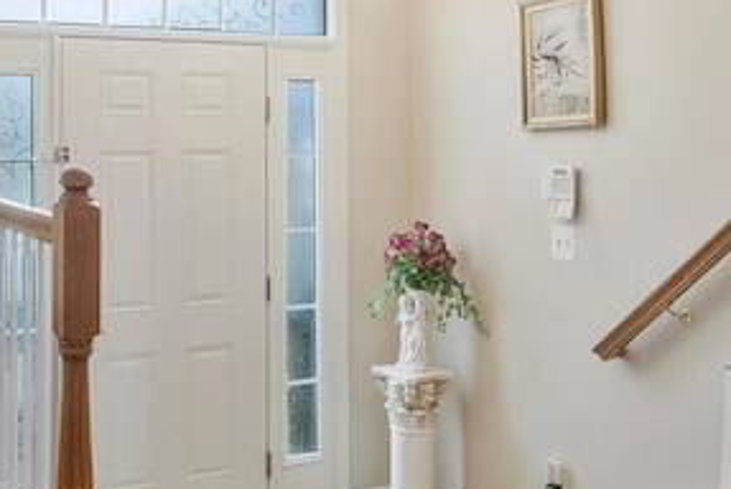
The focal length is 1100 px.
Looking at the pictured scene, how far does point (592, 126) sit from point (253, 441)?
5.98ft

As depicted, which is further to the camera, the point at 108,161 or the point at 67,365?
the point at 108,161

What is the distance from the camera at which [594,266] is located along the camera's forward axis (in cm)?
374

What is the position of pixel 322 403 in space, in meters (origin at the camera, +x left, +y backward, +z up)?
(0.18, -4.55, -0.64)

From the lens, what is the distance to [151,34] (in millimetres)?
4062

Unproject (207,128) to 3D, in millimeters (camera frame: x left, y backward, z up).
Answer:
(611, -4219, 449)

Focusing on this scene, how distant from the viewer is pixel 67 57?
12.8ft

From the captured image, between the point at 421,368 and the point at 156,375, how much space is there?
1009mm

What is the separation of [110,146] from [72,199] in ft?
7.25

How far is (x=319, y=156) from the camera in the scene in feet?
14.7

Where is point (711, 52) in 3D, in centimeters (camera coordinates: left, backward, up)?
(-103, -324, 57)

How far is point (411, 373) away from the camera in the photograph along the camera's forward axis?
4280 mm

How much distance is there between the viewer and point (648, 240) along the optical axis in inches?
139

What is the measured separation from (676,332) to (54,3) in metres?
2.40

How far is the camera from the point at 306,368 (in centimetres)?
454

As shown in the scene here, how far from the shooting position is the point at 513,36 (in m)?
4.04

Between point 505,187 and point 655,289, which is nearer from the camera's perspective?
point 655,289

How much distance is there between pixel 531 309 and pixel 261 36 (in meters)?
1.48

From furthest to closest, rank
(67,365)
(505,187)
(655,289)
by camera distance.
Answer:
(505,187)
(655,289)
(67,365)

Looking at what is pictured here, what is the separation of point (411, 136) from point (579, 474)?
1.58m

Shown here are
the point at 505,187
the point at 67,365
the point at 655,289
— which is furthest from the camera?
the point at 505,187

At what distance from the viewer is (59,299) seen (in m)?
1.91
